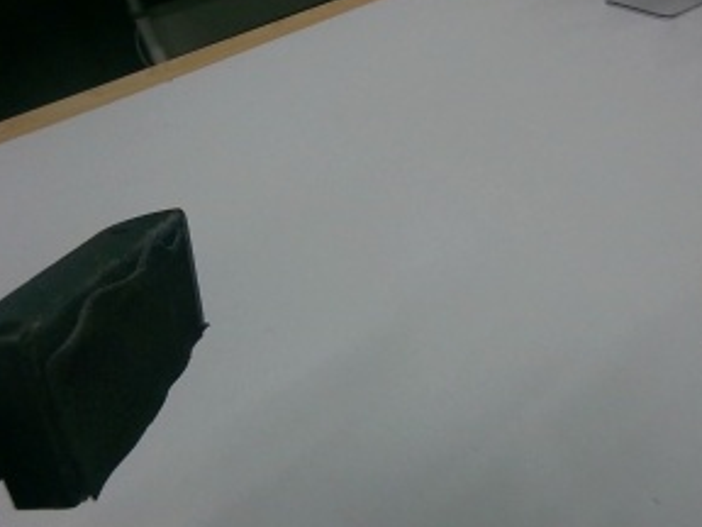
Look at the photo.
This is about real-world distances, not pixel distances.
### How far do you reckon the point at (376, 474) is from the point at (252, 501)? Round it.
4 centimetres

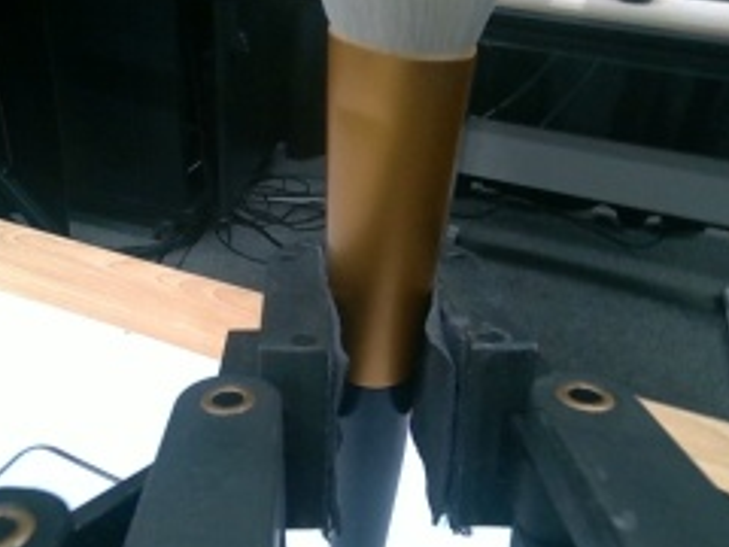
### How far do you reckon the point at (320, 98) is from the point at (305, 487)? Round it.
203 centimetres

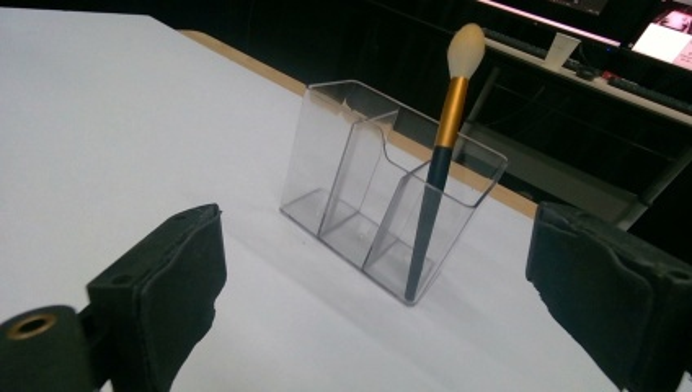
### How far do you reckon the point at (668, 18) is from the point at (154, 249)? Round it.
176 centimetres

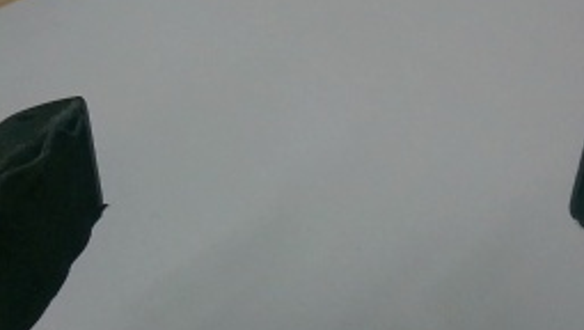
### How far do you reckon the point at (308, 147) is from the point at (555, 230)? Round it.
10 centimetres

